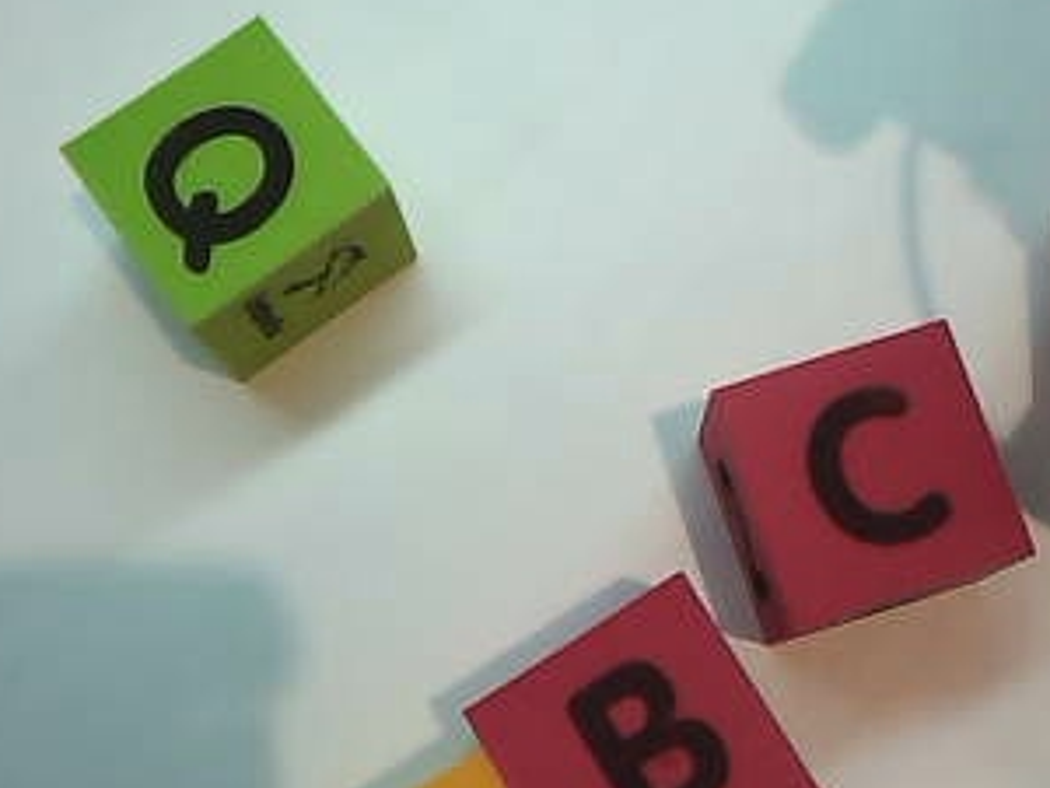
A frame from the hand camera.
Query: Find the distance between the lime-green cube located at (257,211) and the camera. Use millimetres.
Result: About 333 mm.
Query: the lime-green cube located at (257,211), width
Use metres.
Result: The lime-green cube located at (257,211): about 0.050 m.
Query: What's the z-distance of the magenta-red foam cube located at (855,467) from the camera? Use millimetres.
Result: It's roughly 316 mm from the lens.
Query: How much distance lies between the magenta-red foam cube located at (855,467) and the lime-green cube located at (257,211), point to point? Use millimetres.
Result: Approximately 134 mm.
